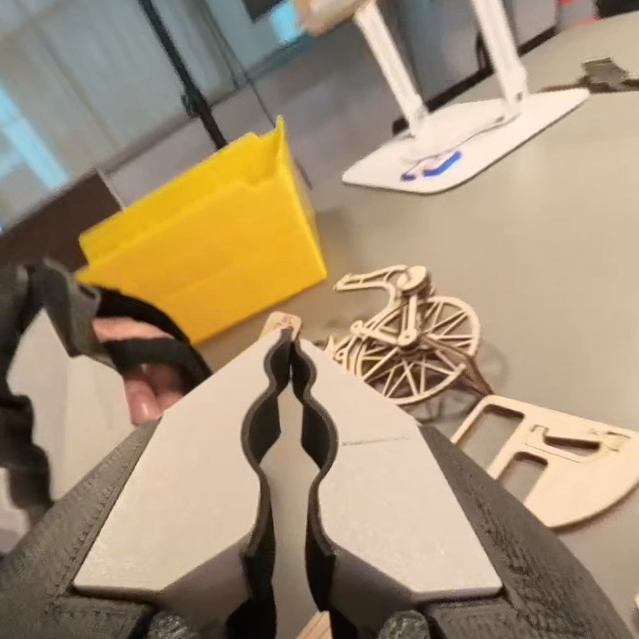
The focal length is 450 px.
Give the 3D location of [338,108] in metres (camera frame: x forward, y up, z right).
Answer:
(2.726, 1.141, 0.085)

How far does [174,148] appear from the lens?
2579 millimetres

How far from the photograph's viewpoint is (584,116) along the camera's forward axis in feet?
1.346

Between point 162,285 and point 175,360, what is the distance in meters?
0.213

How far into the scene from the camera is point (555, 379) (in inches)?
7.80

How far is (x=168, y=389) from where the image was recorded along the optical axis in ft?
0.561

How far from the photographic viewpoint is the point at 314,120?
271.3 cm

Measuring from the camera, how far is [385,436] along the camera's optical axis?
0.300 feet

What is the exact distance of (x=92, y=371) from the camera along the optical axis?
0.402ft

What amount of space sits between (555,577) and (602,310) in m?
0.187

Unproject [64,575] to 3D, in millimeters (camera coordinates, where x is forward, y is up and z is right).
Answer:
(59, -38, -38)

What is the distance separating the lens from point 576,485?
153 millimetres

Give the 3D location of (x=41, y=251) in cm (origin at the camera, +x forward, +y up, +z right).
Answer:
(251.2, 35.8, -157.5)

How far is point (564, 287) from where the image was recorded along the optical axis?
24.5 centimetres
